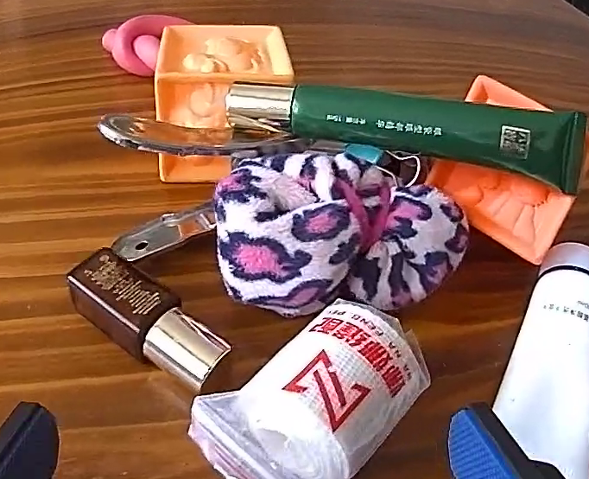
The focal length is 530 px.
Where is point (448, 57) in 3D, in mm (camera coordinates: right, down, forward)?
(113, -132, 361)

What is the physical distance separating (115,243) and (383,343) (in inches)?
4.37

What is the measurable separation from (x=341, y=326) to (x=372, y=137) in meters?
0.068

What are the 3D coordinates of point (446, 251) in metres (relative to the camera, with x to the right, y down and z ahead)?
(0.051, 0.004, 0.173)

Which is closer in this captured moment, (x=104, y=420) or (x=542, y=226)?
(x=104, y=420)

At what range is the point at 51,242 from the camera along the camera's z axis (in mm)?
192

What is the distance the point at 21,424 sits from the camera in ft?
0.285

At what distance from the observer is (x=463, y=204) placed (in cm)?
18.7

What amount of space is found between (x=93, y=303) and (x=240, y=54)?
11.7 cm

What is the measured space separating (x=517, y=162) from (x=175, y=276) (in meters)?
0.125

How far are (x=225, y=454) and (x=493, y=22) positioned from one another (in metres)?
0.454

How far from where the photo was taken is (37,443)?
89 millimetres

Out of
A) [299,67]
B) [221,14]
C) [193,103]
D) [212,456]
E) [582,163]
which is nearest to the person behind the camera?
[212,456]

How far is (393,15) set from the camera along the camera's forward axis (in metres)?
0.409

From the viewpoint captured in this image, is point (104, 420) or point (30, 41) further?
point (30, 41)

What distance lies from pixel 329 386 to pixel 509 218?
3.97 inches

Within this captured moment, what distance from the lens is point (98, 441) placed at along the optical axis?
0.457ft

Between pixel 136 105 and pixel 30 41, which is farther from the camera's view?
pixel 30 41

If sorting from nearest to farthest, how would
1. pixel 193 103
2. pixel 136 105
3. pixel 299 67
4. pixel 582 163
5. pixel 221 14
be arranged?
pixel 582 163 < pixel 193 103 < pixel 136 105 < pixel 299 67 < pixel 221 14

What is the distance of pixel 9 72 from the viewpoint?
28.9cm

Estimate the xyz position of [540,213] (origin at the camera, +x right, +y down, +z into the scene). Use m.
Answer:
(0.088, -0.010, 0.176)

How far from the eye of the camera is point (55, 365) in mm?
155

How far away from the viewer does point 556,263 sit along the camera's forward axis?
18.2cm
